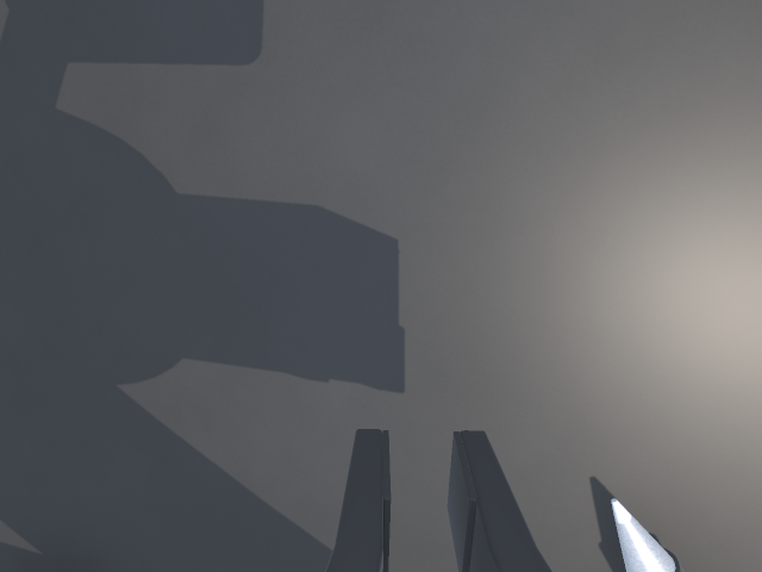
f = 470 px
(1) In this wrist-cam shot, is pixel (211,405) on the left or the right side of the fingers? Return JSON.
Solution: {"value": "left"}
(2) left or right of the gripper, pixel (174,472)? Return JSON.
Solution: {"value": "left"}
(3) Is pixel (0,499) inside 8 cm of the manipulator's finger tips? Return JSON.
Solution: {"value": false}
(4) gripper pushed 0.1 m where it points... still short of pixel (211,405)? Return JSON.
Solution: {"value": false}
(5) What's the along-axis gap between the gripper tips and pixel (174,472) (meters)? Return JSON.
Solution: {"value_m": 0.055}
